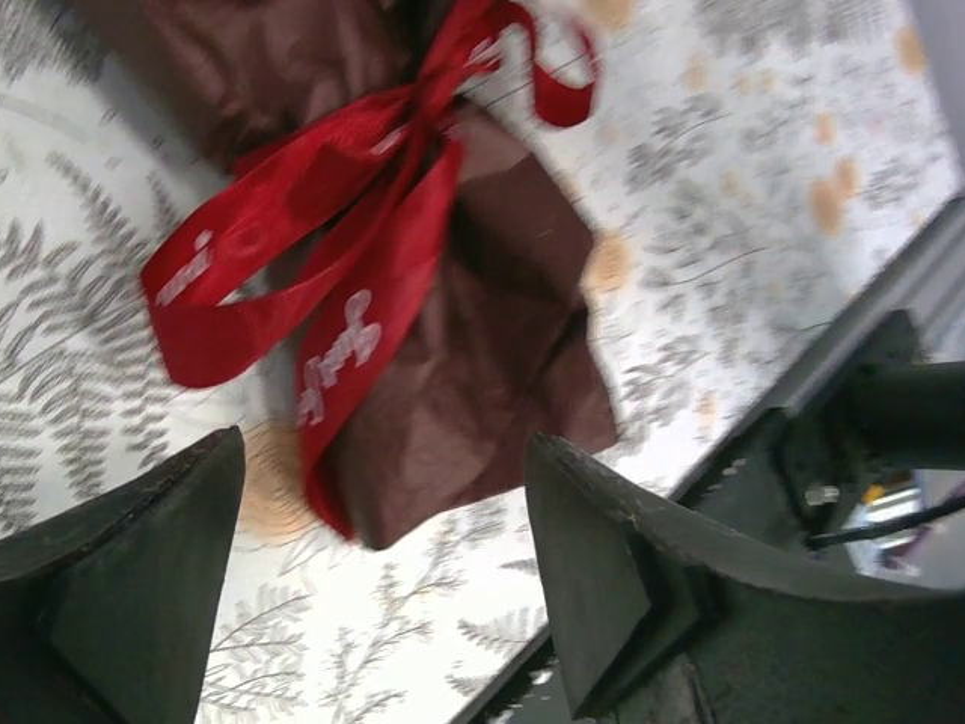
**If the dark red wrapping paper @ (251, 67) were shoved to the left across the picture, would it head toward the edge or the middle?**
the edge

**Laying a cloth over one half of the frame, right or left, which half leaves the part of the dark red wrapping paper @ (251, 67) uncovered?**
right

